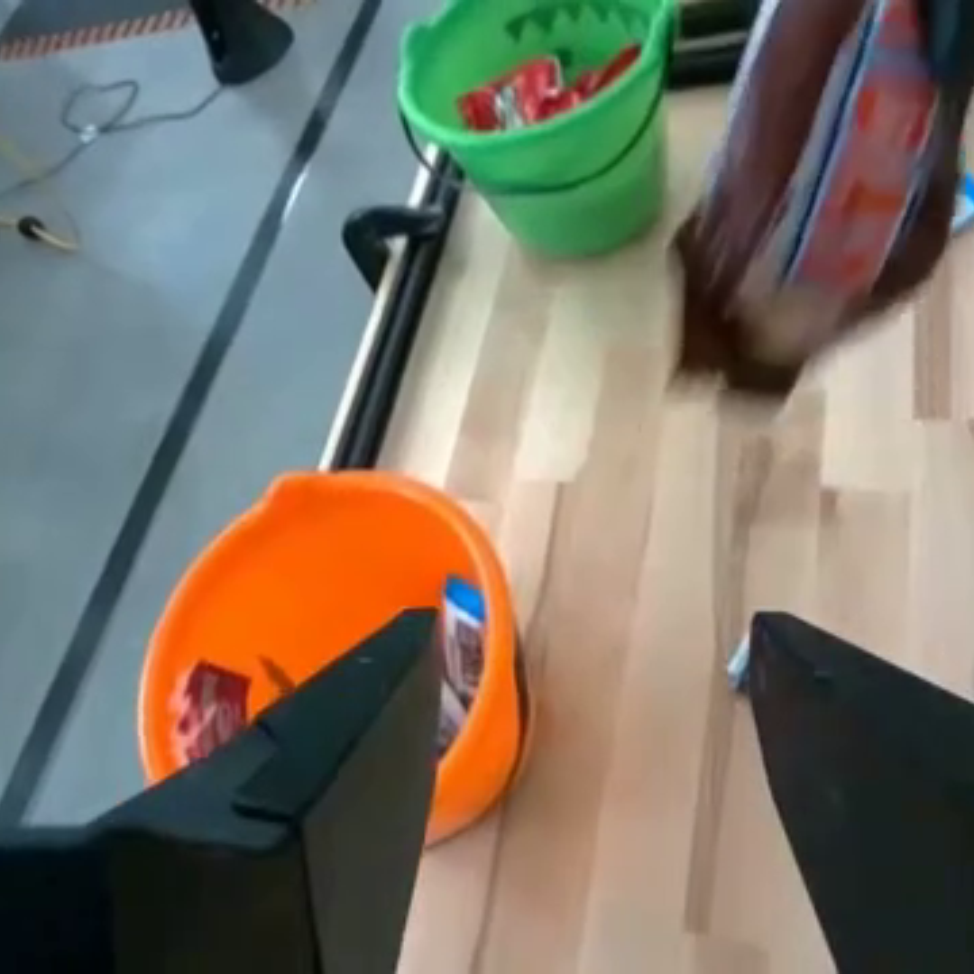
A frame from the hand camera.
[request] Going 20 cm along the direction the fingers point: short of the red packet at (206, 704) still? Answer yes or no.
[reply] yes
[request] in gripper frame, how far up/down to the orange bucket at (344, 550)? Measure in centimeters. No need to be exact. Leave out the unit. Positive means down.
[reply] 12
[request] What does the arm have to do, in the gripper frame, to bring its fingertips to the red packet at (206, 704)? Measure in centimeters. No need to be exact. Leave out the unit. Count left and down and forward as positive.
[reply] [15, 17, 25]
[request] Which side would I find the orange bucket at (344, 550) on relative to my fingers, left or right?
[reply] left
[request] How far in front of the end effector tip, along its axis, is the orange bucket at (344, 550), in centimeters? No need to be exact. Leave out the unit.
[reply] 30
